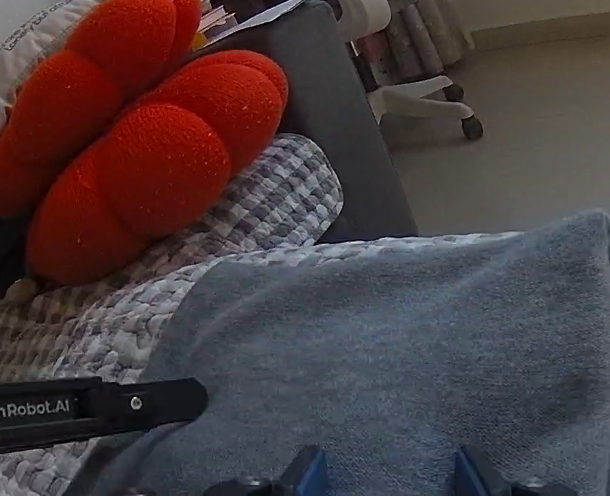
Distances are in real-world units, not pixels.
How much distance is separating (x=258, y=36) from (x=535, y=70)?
1.354 m

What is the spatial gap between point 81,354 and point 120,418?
0.233 meters

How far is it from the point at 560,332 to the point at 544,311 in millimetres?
13

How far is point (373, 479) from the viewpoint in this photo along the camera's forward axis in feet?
0.496

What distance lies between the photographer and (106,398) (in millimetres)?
167

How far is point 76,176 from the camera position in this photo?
19.10 inches

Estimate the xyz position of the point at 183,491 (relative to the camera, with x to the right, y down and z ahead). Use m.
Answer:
(-0.042, 0.076, 0.156)

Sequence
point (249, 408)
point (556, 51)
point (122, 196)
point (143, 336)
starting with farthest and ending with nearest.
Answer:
point (556, 51)
point (122, 196)
point (143, 336)
point (249, 408)

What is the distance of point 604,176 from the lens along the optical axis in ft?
3.321

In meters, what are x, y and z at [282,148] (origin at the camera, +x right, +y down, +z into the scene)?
(-0.030, -0.125, 0.670)

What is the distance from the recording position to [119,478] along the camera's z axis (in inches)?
6.82

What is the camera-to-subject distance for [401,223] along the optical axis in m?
0.948

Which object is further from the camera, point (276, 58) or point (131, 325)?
point (276, 58)

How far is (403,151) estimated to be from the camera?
1.460 metres

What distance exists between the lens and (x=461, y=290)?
21.1 centimetres

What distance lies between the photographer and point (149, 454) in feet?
0.582

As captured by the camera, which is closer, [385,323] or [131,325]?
[385,323]

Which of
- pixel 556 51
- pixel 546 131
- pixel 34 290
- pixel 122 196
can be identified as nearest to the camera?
pixel 122 196

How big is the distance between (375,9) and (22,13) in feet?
2.891

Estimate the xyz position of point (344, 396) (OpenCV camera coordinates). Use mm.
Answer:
(13, 53, 185)

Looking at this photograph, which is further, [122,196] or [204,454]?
[122,196]

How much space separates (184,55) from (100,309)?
15.10 inches

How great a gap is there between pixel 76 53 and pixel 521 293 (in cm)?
50.7
